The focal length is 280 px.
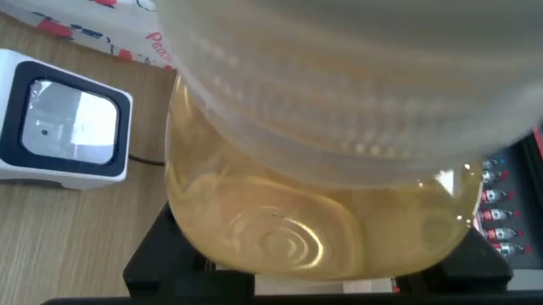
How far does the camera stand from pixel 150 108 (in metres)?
0.403

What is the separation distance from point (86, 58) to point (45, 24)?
6.4 centimetres

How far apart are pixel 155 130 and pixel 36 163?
20.4cm

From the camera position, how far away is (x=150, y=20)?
27.1cm

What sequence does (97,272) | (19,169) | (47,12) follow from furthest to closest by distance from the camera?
1. (97,272)
2. (47,12)
3. (19,169)

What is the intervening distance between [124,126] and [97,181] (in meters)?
0.060

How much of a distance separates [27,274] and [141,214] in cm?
12.8

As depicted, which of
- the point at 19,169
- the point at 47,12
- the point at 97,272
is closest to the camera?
the point at 19,169

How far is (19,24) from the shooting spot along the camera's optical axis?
263 mm

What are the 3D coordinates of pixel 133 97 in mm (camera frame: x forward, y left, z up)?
(381, 189, 75)

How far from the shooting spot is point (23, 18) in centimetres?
24.8

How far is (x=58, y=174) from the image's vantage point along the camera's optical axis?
21.8 cm

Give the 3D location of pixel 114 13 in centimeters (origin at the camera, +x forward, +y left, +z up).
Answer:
(24.9, 14.1, 12.6)

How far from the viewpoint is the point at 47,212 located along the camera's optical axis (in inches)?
10.18

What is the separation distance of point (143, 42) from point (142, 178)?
172mm

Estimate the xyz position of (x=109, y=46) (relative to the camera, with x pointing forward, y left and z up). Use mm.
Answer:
(299, 175, 115)

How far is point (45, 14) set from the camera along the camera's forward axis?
244mm

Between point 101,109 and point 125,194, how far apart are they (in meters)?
0.123

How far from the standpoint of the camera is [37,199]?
0.254 m

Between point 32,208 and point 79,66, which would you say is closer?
point 32,208

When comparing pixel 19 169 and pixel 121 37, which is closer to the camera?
pixel 19 169

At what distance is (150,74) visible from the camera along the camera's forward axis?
15.95 inches

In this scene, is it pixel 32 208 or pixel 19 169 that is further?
pixel 32 208
